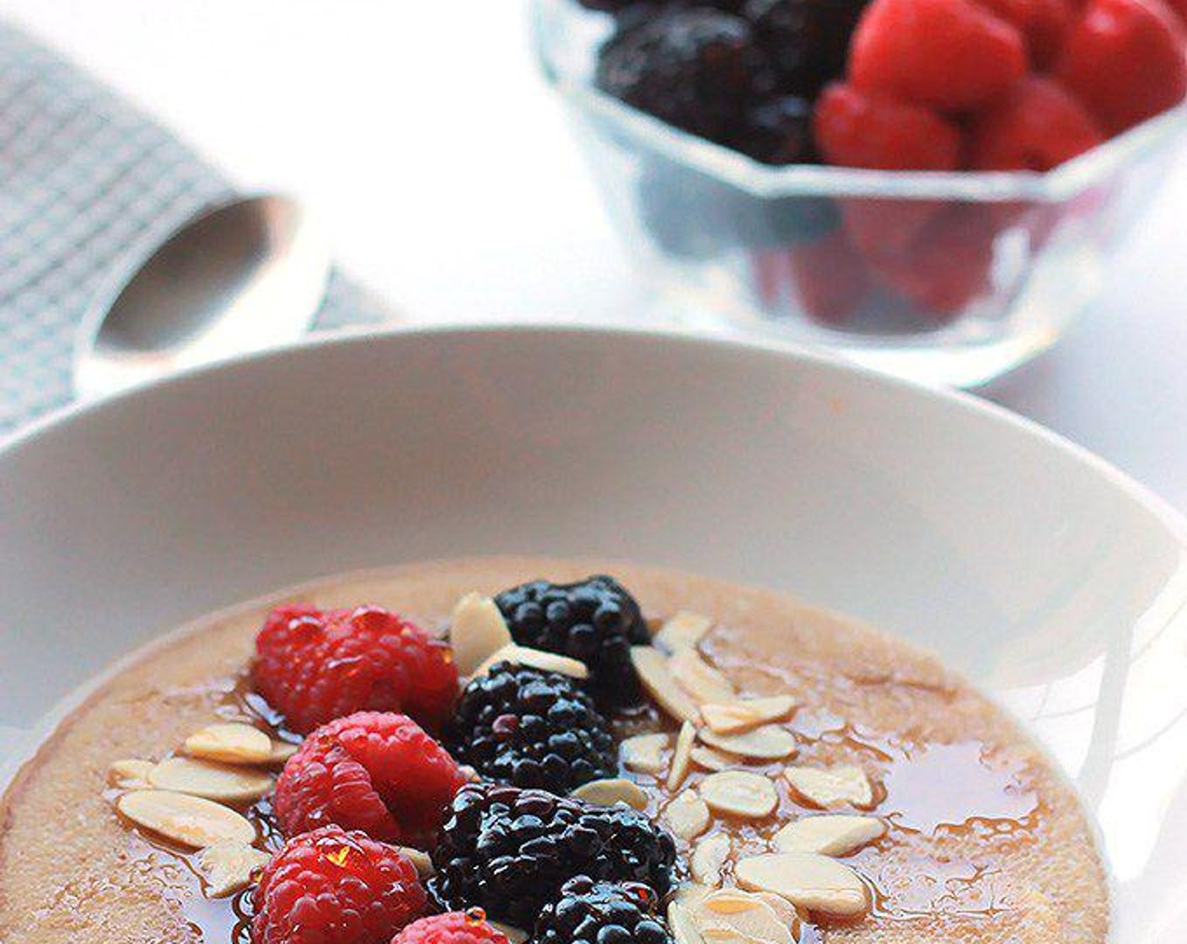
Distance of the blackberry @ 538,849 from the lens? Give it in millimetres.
303 mm
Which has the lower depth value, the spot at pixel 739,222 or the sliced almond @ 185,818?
the sliced almond @ 185,818
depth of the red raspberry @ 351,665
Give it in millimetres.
334 mm
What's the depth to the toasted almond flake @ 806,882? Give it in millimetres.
317 mm
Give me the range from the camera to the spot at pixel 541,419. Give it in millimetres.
385 mm
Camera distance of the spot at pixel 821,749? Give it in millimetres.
340 mm
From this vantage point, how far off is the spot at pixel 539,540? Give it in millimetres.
381 mm
